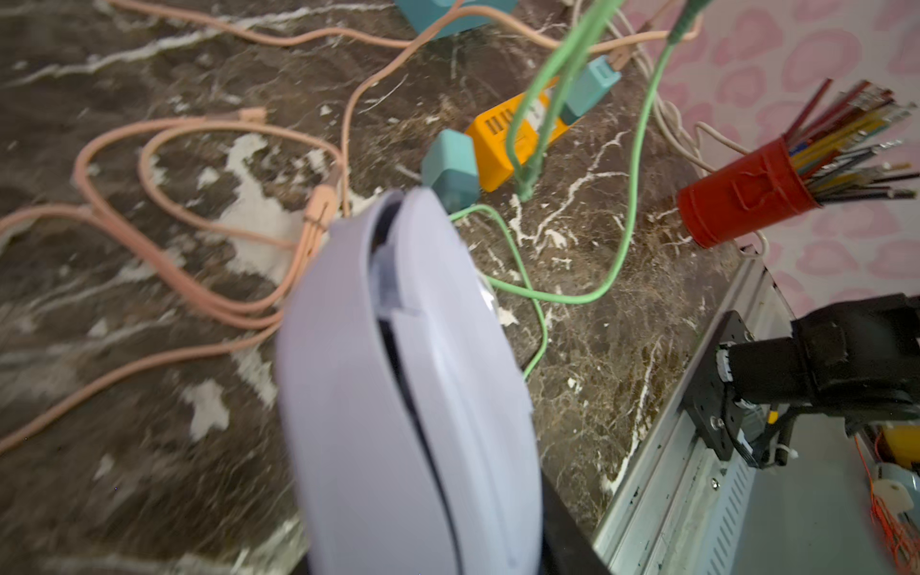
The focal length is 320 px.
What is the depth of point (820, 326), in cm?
27.7
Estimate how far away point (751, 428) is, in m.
0.355
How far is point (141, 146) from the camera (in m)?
0.164
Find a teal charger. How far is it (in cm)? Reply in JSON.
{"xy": [448, 164], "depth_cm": 20.7}
